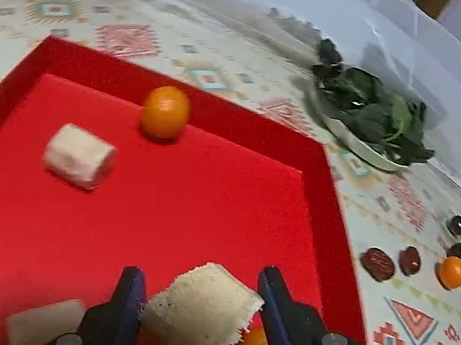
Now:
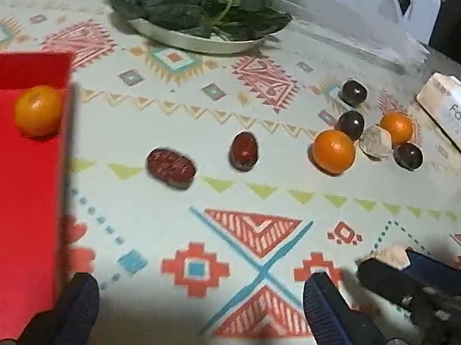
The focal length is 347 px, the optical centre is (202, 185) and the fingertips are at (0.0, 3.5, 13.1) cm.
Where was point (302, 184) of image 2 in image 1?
[432, 292]
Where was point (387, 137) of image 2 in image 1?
out of view
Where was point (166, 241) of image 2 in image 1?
[374, 318]
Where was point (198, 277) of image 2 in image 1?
out of view
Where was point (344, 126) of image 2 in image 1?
[455, 253]
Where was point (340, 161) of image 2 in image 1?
[456, 281]
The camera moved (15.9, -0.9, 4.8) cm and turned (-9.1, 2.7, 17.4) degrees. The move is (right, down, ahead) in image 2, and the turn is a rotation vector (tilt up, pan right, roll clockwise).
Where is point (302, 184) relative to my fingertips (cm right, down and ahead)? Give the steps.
Match in image 1: (432, 292)
Lens distortion: too large to triangulate
Depth ≈ 25.0 cm
Right of the camera ≈ 7.4 cm
Down from the camera ≈ -0.1 cm
Offset = (right, down, depth) - fingertips = (7.4, -0.1, 25.0) - (0.0, 3.5, 13.1) = (7.4, -3.6, 11.9) cm
Would closing now pinch that exact spot? no
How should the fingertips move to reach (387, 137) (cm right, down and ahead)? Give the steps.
Match in image 1: out of view, so can't triangulate
Depth ≈ 28.1 cm
Right of the camera ≈ 16.8 cm
Down from the camera ≈ -4.4 cm
Offset = (right, down, depth) - fingertips = (16.8, -4.4, 28.1) - (0.0, 3.5, 13.1) = (16.8, -7.9, 15.0) cm
Would closing now pinch that exact spot? no
